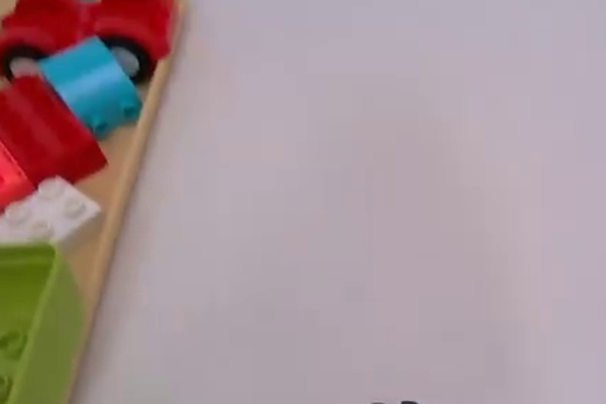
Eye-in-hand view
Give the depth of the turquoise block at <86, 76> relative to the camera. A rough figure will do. 10 inches
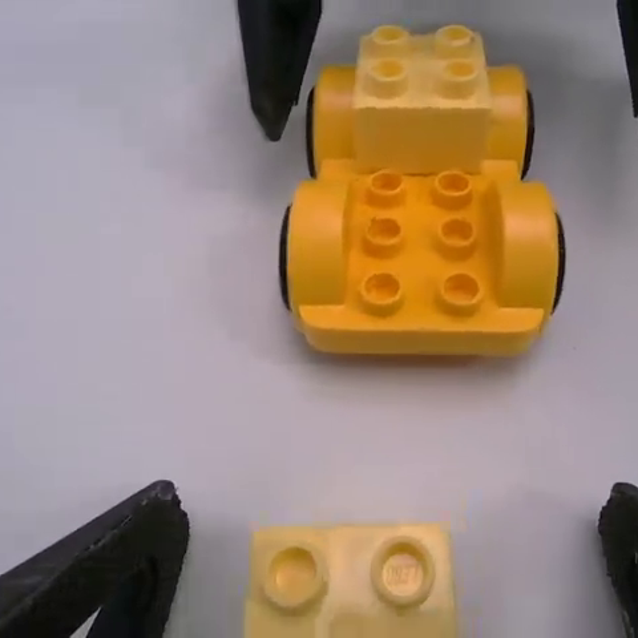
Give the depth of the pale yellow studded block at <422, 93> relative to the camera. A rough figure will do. 5 inches
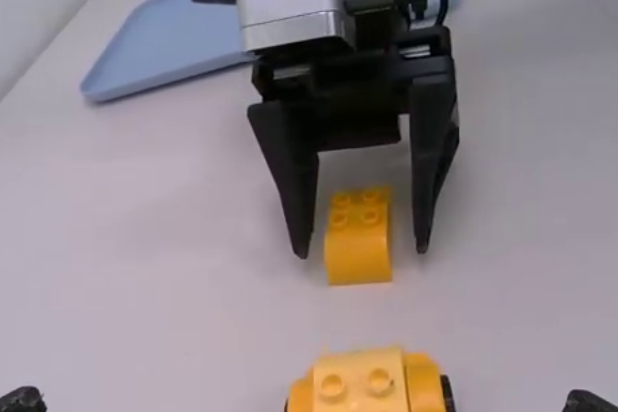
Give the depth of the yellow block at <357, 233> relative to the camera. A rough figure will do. 10 inches
